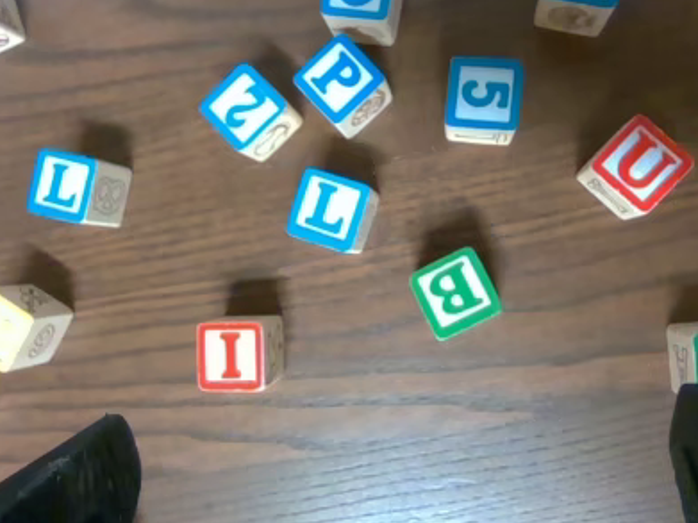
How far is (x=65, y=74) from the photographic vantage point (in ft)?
1.007

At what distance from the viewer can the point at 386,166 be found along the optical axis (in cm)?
27.4

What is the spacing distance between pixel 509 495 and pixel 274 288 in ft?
0.478

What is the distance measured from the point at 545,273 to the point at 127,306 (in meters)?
0.205

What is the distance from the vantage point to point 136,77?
0.299 metres

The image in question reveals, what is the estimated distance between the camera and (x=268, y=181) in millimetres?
285

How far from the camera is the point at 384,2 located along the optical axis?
0.802 feet

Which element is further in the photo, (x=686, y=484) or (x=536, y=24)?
(x=536, y=24)

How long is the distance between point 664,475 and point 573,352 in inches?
2.61

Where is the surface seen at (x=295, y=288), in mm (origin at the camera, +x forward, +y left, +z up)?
(283, 25, -13)

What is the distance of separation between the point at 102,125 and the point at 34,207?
0.056 m

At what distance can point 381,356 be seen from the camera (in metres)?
0.274

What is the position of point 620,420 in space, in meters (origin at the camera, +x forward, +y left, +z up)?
(0.254, -0.122, -0.071)

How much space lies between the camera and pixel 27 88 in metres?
0.311

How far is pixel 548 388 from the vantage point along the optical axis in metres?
0.260

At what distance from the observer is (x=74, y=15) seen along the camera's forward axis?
12.06 inches

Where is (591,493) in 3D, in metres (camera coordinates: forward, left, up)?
(0.256, -0.109, -0.104)

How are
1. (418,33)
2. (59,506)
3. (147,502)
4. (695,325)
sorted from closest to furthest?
(59,506) → (695,325) → (418,33) → (147,502)

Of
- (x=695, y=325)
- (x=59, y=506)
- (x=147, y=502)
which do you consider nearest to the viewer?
(x=59, y=506)

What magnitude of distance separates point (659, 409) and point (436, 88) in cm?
17.8

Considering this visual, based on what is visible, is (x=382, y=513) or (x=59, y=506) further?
(x=382, y=513)

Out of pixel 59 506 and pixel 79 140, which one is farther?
pixel 79 140

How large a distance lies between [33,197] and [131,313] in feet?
0.232
